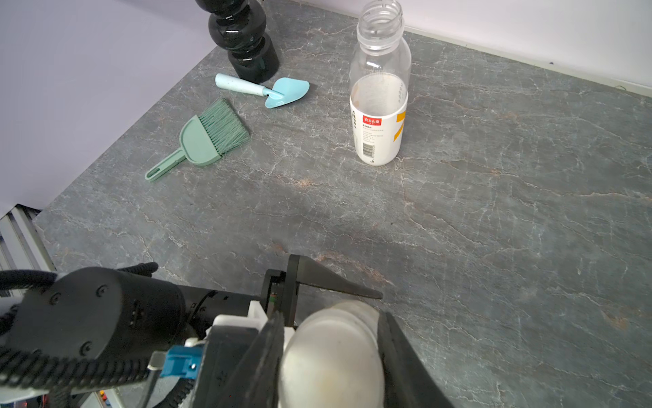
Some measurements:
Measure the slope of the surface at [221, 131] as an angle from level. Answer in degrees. 4°
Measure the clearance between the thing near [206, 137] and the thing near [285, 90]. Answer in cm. 1.9 cm
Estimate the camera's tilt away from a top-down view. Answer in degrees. 26°
